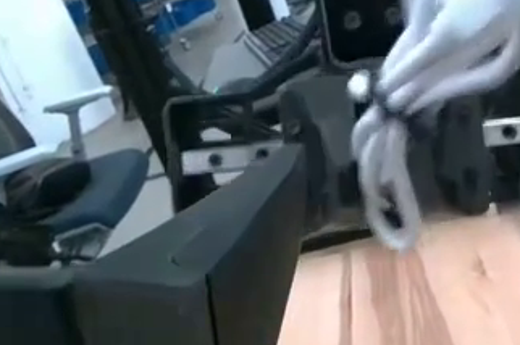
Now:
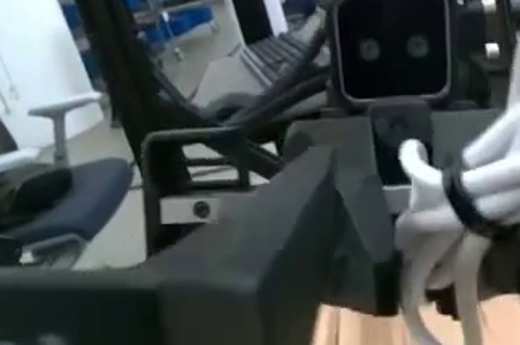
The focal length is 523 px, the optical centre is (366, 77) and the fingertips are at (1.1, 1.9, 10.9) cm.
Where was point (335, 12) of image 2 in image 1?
out of view
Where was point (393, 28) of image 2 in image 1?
[372, 1]
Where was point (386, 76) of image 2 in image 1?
[368, 42]
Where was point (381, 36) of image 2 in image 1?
[362, 8]
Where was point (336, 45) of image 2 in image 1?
[323, 18]
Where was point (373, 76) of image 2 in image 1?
[356, 43]
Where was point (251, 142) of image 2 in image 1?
[258, 122]
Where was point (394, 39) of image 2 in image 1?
[374, 11]
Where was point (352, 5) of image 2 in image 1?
out of view
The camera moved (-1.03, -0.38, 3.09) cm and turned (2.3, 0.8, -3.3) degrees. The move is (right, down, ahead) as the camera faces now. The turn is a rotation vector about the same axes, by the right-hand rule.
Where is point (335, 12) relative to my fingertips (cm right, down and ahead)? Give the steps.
Match in image 1: out of view, so can't triangulate
Depth by eye ≈ 19.9 cm
Right of the camera = (x - centre x) · depth / focal length = (335 - 366) · 19.9 / 523 = -1.2 cm
Down from the camera = (y - centre y) · depth / focal length = (12 - 77) · 19.9 / 523 = -2.5 cm
Offset = (right, down, depth) - fingertips = (-1.2, -2.5, 19.9) - (1.1, 1.9, 10.9) = (-2.3, -4.4, 9.0) cm
Would the fingertips close on that exact spot? no
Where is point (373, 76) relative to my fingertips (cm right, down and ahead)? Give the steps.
Match in image 1: (356, 43)
Lens distortion: small
Corrected for the turn = (356, 43) rotated by (-2.3, -0.8, 3.3) degrees = (350, 63)
Shift in x = 350 - 373 = -23 px
Pixels from centre = 350 - 366 = -16 px
Depth = (focal length · move right - pixels from centre · move ahead) / shift = (523 · (-1.03) - (-16) · 3.09) / (-23) = (-538.69 - (-49.44)) / (-23) = -489.25 / (-23) = 21.3 cm
Right of the camera = (x - centre x) · depth / focal length = (373 - 366) · 21.3 / 523 = 0.3 cm
Down from the camera = (y - centre y) · depth / focal length = (76 - 77) · 21.3 / 523 = 0.0 cm
Offset = (right, down, depth) - fingertips = (0.3, 0.0, 21.3) - (1.1, 1.9, 10.9) = (-0.8, -1.9, 10.4) cm
Would the fingertips close on that exact spot? no
